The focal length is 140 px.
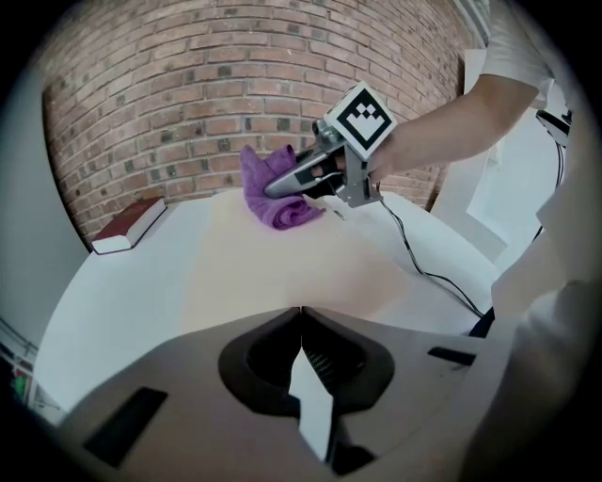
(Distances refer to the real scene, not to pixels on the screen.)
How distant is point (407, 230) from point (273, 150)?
1.692ft

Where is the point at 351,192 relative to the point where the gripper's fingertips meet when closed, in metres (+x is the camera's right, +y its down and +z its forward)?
(0.067, -0.125, 0.096)

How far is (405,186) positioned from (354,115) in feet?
2.888

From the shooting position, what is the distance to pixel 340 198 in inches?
8.53

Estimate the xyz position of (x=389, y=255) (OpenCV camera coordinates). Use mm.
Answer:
(195, 36, 288)

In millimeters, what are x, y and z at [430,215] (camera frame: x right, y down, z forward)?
(576, -109, 512)

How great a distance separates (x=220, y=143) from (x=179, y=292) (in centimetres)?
44.8

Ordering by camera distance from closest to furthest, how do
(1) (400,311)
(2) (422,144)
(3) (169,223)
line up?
(2) (422,144) < (1) (400,311) < (3) (169,223)

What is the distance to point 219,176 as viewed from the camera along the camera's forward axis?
43.7 centimetres

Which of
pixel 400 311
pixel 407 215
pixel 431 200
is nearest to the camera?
pixel 400 311

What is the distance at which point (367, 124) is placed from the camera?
0.418 ft

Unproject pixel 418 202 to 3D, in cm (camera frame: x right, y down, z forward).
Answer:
(86.8, -27.4, 88.3)

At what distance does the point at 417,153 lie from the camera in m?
0.159

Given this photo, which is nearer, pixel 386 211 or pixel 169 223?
pixel 169 223

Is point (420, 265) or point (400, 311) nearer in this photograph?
point (400, 311)

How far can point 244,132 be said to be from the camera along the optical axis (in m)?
0.378

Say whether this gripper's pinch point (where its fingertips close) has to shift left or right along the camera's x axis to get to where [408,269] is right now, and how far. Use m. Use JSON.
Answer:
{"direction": "right", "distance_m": 0.215}

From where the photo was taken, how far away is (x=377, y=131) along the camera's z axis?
132 mm

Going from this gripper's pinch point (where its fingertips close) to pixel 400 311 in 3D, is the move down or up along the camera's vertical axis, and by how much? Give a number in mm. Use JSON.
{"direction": "down", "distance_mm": 60}

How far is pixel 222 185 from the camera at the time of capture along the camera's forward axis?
460mm

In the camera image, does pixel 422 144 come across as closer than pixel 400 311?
Yes

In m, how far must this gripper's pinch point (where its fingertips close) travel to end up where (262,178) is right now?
0.181

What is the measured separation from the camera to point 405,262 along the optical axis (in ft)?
0.898

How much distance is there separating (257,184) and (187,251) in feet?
0.664

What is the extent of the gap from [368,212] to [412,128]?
0.320m

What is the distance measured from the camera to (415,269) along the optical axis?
0.257 meters

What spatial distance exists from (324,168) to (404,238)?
317mm
